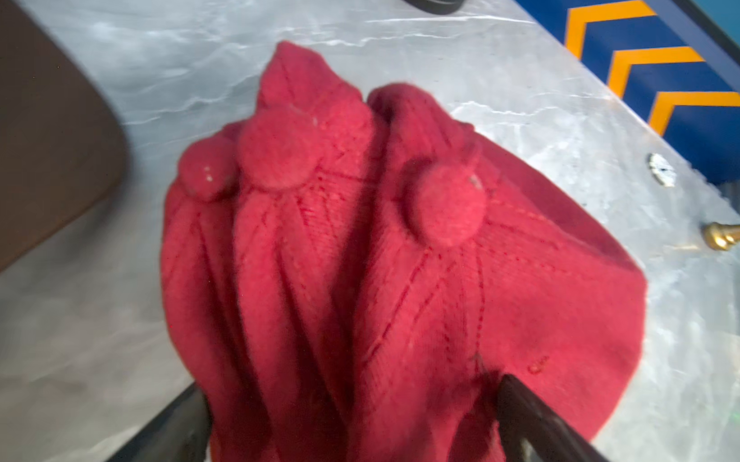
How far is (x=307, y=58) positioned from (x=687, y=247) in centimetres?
44.7

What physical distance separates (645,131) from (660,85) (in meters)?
0.10

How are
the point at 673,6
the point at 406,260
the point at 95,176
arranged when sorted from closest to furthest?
1. the point at 406,260
2. the point at 95,176
3. the point at 673,6

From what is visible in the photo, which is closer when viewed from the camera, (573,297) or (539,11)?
(573,297)

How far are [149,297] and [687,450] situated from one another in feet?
1.29

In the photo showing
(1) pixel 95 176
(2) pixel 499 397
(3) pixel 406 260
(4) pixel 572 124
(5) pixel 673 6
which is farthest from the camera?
(5) pixel 673 6

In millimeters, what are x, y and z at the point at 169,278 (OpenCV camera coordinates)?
(-50, 11, 74)

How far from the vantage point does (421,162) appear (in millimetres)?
63

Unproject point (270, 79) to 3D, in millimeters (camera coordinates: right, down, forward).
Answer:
(-23, -32, 67)

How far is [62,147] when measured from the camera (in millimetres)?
130

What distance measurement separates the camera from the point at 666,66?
40.8 cm

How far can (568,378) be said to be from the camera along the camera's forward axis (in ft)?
0.30

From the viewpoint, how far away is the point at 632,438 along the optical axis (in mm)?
234

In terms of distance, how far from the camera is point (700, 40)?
376 millimetres

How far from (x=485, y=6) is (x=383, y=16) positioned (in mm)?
143

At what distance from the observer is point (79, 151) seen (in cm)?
13.3

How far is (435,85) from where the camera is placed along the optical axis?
26.3 centimetres

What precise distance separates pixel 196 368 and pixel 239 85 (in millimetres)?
172

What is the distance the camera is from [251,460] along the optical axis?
0.08m

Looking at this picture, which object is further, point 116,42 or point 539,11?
point 539,11

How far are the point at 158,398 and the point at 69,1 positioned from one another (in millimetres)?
215

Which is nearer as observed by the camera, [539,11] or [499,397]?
[499,397]

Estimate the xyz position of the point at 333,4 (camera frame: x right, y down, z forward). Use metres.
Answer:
(-0.031, -0.177, 0.245)
